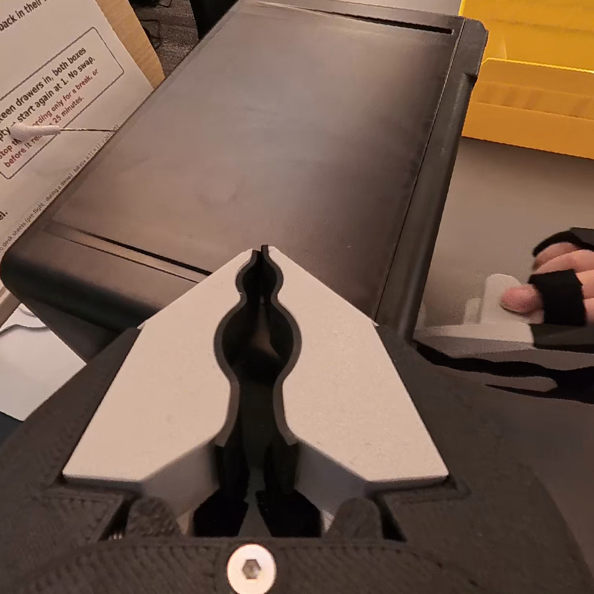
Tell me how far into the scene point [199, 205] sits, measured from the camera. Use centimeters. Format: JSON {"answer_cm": 17.0}
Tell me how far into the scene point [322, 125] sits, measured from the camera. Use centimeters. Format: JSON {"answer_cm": 19.9}
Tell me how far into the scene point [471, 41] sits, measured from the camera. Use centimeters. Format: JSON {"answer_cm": 23.9}
